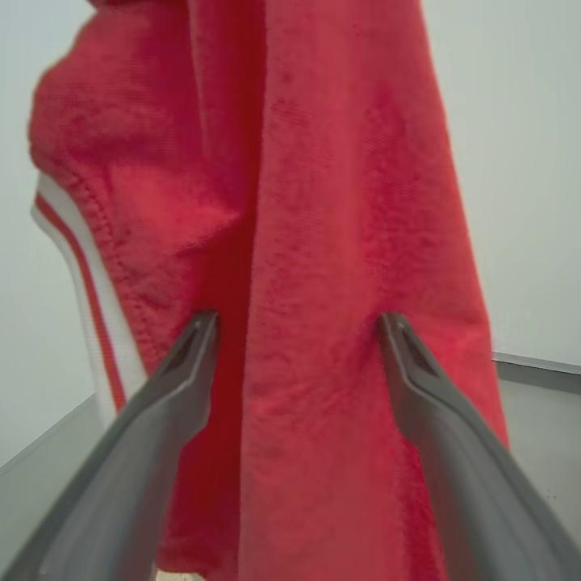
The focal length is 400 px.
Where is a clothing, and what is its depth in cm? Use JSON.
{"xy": [301, 202], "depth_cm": 9.8}
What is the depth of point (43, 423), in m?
0.687
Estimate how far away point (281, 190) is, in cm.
9.7
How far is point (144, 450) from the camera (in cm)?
6.9
